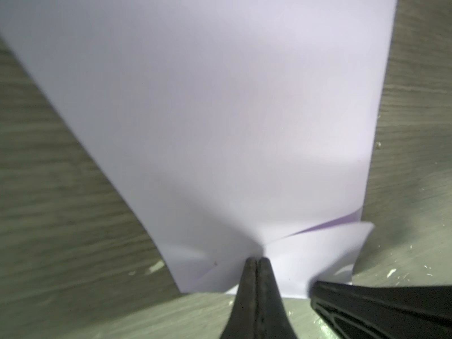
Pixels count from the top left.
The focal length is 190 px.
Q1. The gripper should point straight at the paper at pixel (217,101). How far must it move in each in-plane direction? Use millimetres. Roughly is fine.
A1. 12 millimeters to the left and 76 millimeters up, then it's aligned.

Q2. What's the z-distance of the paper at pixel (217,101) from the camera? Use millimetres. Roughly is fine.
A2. 64 millimeters from the camera.

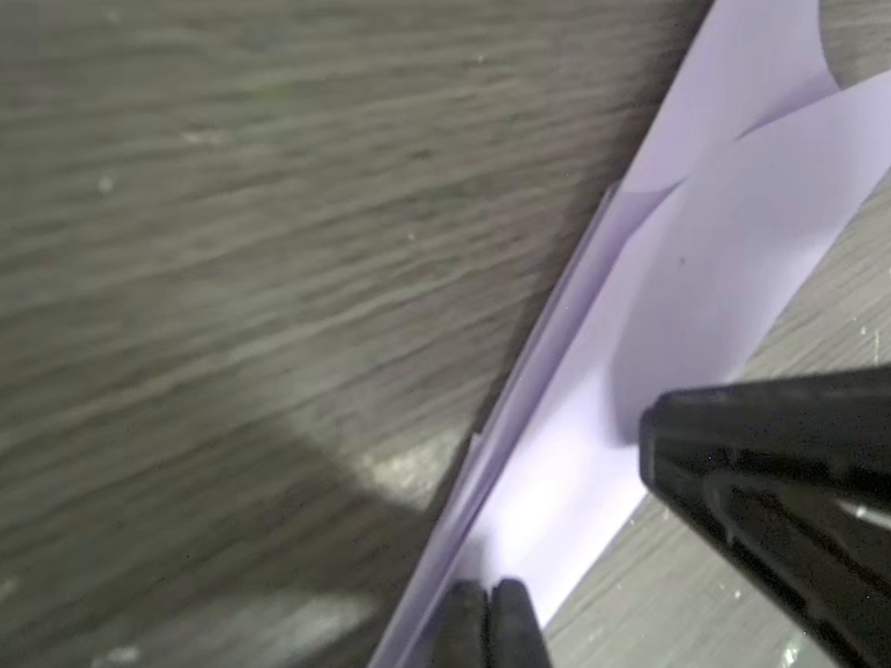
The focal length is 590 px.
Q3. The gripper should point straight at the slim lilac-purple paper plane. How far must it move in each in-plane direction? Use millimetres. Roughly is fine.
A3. 15 millimeters to the right and 16 millimeters up, then it's aligned.

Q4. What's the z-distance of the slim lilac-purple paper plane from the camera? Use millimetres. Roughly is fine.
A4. 103 millimeters from the camera.

